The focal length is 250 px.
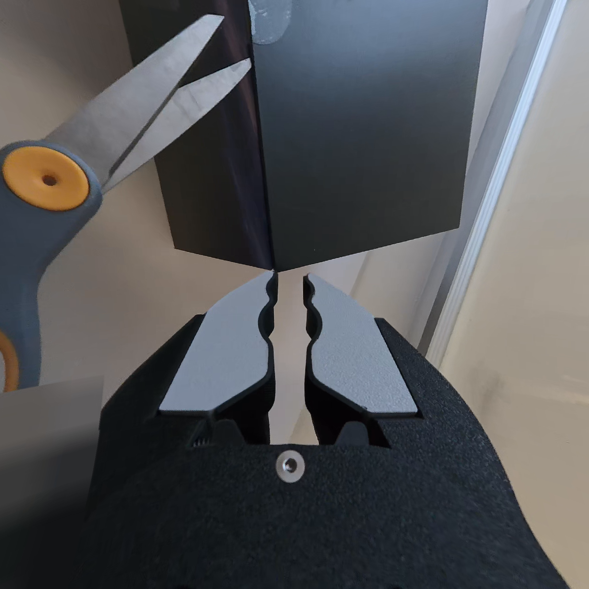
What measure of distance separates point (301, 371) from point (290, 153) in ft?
1.381

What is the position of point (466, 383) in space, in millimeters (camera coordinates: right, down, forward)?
(247, 128, 356)

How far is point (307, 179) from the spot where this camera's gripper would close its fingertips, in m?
0.057

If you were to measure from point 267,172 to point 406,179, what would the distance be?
136 millimetres

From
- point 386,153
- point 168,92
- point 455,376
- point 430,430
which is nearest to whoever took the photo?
point 430,430

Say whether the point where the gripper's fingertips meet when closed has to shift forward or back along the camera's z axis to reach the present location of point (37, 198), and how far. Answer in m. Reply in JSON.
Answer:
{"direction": "back", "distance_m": 0.076}

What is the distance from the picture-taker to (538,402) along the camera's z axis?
301 millimetres

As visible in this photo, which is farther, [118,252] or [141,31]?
[118,252]

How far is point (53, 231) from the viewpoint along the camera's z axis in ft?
0.228

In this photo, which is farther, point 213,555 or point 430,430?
point 430,430

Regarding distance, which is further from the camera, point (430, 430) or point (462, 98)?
point (462, 98)

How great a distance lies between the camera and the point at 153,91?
0.087 m

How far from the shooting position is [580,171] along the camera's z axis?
1.173 feet

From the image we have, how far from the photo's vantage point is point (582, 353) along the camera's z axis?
0.958 ft

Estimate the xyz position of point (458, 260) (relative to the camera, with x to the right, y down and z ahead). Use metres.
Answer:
(0.240, -0.050, 0.362)

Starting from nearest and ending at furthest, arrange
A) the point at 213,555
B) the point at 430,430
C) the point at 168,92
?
the point at 213,555 < the point at 430,430 < the point at 168,92

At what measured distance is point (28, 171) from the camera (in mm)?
66

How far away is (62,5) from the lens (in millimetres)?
208

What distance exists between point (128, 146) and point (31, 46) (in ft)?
0.813

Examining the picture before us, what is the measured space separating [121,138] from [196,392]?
0.284 ft

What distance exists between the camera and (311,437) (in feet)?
1.574

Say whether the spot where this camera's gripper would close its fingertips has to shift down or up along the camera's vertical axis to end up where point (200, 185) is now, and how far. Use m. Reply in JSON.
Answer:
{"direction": "up", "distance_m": 0.073}

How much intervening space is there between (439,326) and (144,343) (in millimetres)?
396

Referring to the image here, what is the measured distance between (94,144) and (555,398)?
18.25 inches

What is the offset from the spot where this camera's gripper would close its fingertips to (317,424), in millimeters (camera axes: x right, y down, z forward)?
(44, 246, 307)

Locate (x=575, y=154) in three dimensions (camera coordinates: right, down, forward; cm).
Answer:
(41.9, -20.9, 36.9)

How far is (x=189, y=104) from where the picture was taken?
0.096 m
